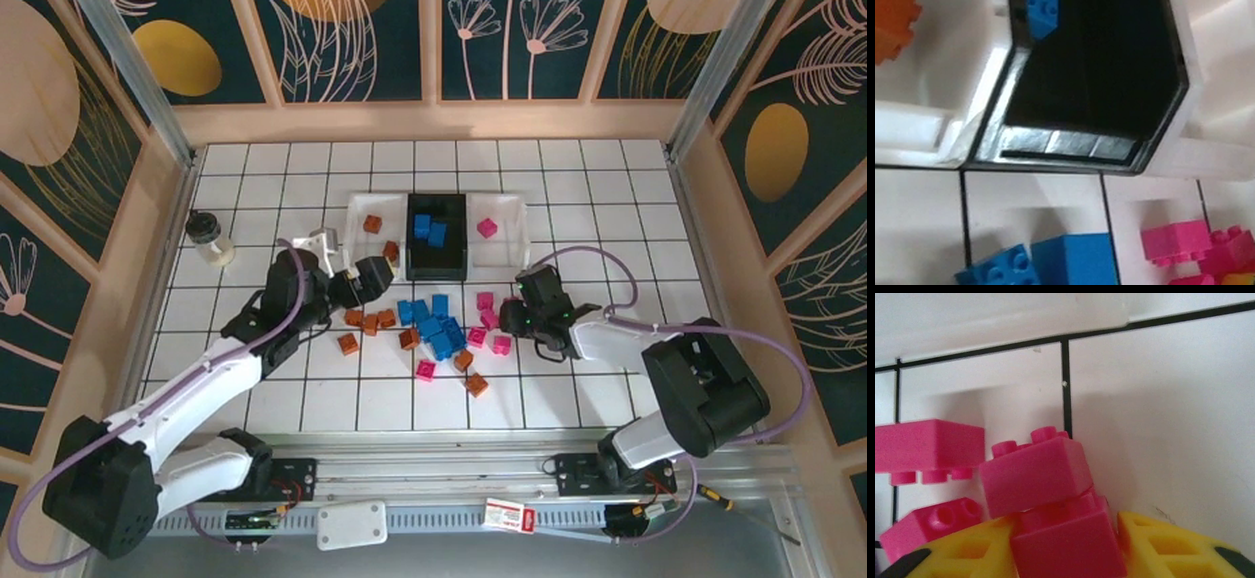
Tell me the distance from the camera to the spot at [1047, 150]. 27.7 cm
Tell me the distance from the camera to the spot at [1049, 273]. 27.5 cm
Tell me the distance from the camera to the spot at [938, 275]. 25.9 cm
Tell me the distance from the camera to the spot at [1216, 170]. 36.7 cm
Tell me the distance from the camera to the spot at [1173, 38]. 30.1 cm
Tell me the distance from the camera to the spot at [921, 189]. 26.6 cm
